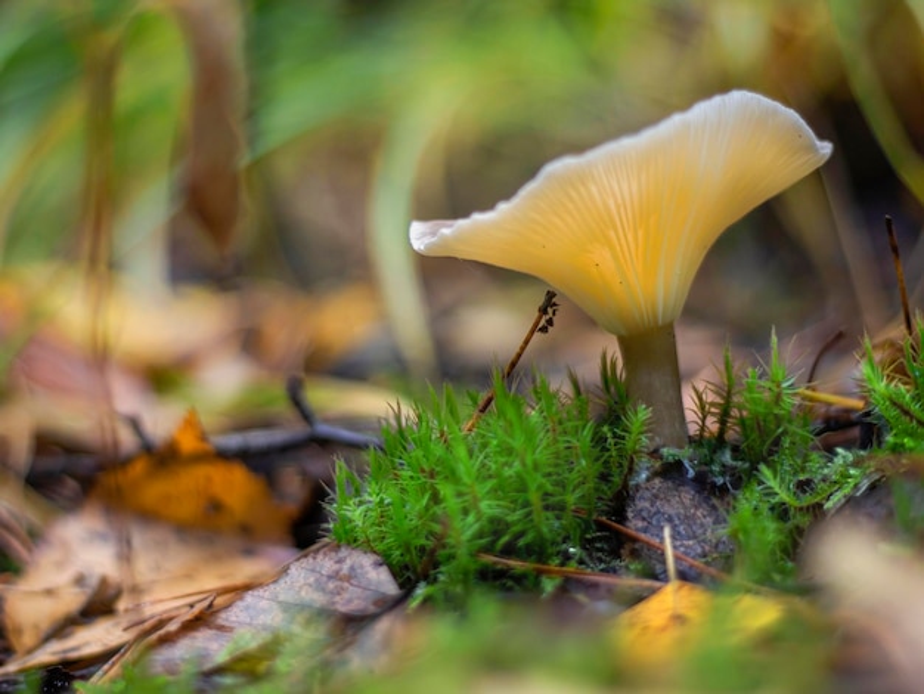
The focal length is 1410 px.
1. Check the length of the moss clump located at x=484, y=488.
3.6cm
2. Not the length, the width: how wide is the mushroom stem located at x=656, y=381?
0.7cm
3. What's the straight distance from the thin twig located at x=571, y=573 over to the fallen leaf located at x=282, y=612?
3.3cm
4. Give your best guess for how wide the thin twig located at x=571, y=573 is.
0.1cm
